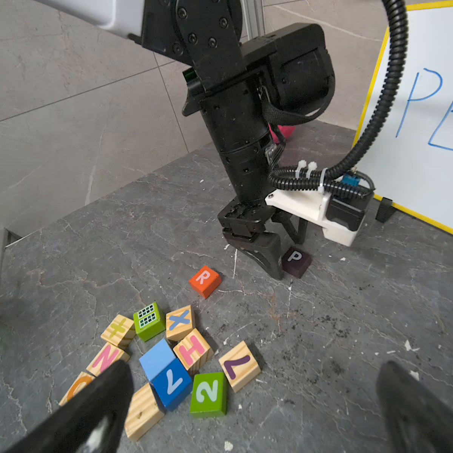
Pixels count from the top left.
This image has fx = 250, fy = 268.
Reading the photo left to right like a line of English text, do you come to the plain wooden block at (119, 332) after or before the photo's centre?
before
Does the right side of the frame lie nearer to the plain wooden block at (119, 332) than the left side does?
no
